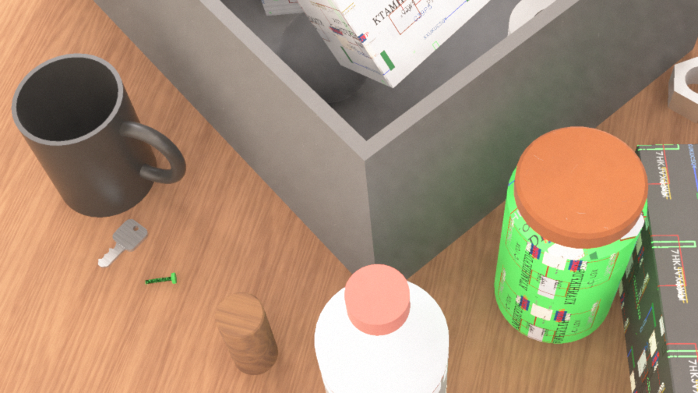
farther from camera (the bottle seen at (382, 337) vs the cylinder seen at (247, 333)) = The cylinder.
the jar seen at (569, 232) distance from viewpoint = 493 mm.
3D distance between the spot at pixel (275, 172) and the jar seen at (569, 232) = 221 mm.
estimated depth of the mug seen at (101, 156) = 622 mm.
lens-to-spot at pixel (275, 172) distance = 645 mm.
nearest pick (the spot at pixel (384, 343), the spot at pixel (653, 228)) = The spot at pixel (384, 343).
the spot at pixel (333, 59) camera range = 659 mm.
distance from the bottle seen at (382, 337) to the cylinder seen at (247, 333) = 127 mm.
